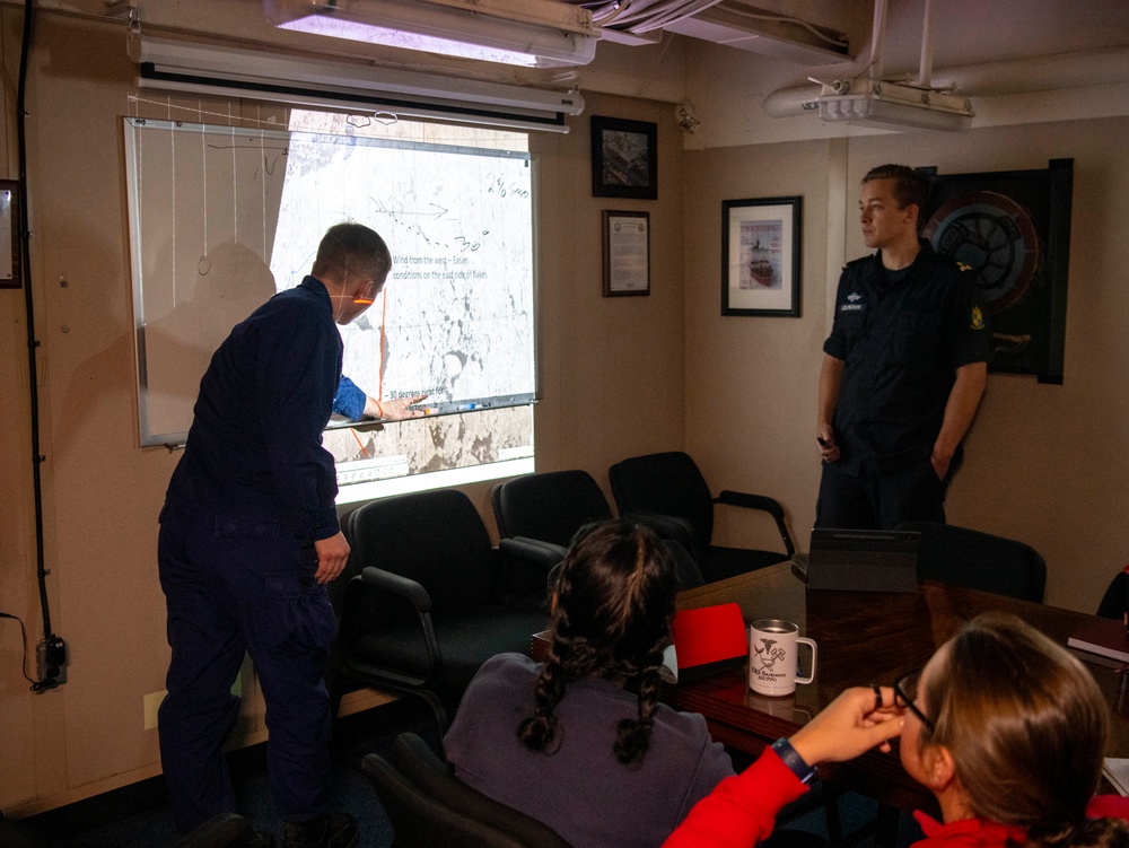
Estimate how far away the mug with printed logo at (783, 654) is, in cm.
201.2
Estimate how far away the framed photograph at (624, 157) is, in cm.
441.0
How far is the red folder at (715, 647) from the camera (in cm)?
211.5
